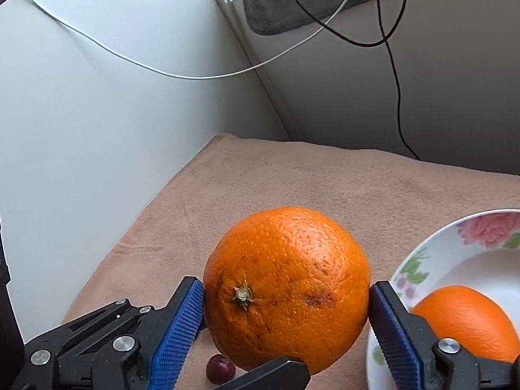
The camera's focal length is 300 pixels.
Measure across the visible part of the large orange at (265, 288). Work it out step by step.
Real span ≈ 6.3 cm
Endpoints: (204, 284), (368, 295)
Span in pixels = √((368 − 204)² + (295 − 284)²) = 164 px
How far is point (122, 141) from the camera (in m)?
0.378
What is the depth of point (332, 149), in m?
0.350
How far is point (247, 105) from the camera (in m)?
0.536
